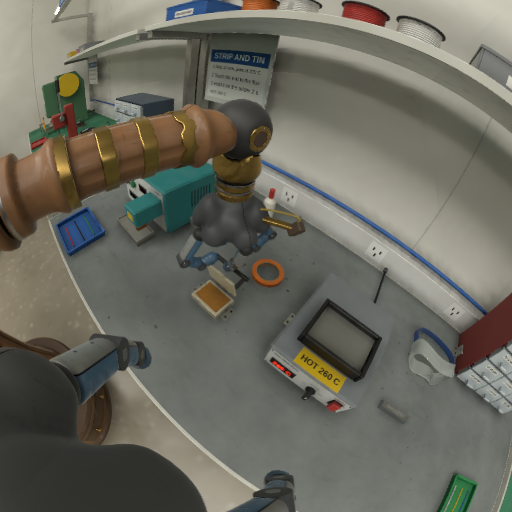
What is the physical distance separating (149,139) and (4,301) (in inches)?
80.52

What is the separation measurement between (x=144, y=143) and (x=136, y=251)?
478mm

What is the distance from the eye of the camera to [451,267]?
0.57 m

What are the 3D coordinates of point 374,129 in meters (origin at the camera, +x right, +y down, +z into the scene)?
(0.339, -0.362, 0.545)

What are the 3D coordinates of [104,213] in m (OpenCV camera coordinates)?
(-0.507, -0.142, 0.666)

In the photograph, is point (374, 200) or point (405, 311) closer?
point (405, 311)

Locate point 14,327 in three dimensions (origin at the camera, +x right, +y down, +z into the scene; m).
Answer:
(-1.653, 0.489, 0.939)

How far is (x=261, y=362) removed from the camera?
0.45 metres

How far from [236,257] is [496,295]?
0.84m

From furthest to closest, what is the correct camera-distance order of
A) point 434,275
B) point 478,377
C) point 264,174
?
point 264,174, point 434,275, point 478,377

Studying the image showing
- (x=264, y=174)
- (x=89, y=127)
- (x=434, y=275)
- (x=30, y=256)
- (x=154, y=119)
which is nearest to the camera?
(x=154, y=119)

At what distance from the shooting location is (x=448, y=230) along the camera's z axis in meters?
0.54

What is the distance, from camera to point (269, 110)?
2.378 ft

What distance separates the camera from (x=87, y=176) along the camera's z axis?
0.506 feet

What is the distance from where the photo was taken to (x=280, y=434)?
0.35m

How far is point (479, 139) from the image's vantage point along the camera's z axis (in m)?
0.35

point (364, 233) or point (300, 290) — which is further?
point (364, 233)

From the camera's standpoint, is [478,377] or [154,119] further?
[478,377]

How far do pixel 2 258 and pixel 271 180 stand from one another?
239.8cm

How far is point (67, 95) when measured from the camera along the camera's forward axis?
106.0 cm

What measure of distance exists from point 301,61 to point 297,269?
2.136 ft

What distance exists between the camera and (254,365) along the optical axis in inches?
17.45

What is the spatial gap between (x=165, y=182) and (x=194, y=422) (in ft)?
1.83
